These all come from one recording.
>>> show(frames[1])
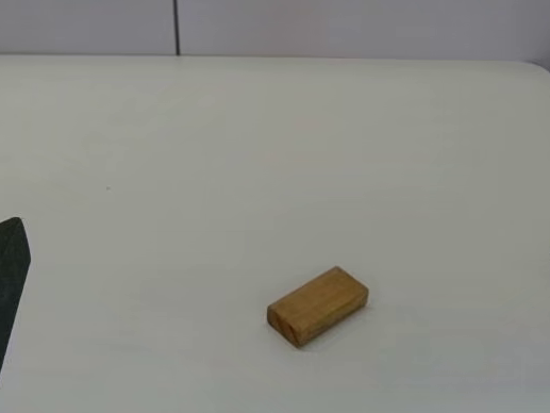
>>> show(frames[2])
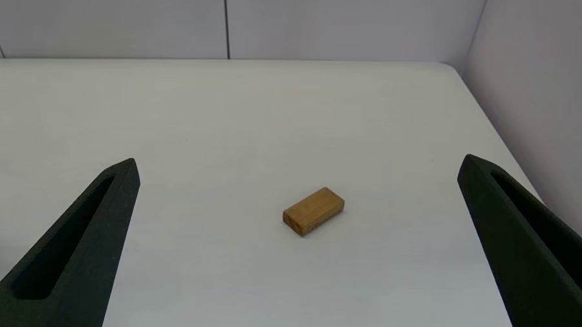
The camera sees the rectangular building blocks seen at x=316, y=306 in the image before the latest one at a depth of 431mm.
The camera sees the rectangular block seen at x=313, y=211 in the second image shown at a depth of 433mm.
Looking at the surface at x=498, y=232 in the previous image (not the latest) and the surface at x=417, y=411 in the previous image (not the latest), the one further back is the surface at x=498, y=232 in the previous image (not the latest).
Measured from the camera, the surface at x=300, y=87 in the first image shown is 709mm away.
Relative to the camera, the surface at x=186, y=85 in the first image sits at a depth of 707mm.
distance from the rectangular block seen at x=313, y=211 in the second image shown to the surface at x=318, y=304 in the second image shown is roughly 102mm
